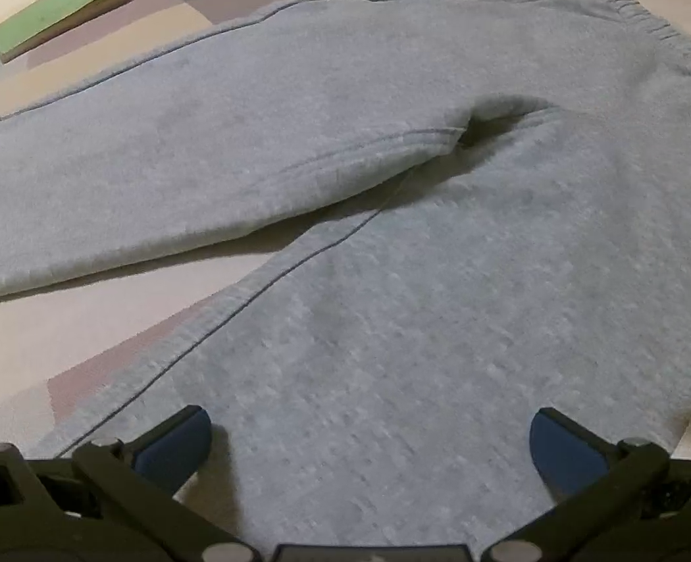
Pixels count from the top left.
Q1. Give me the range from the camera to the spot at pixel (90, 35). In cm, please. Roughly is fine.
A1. It's roughly 40 centimetres from the lens.

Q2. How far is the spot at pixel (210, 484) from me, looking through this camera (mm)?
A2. It's roughly 137 millimetres from the lens.

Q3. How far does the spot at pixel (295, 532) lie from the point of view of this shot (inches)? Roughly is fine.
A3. About 5 inches.

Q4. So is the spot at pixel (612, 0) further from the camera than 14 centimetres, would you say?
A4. yes

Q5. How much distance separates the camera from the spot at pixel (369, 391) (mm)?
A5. I'd estimate 154 millimetres.

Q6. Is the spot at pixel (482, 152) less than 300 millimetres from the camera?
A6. yes

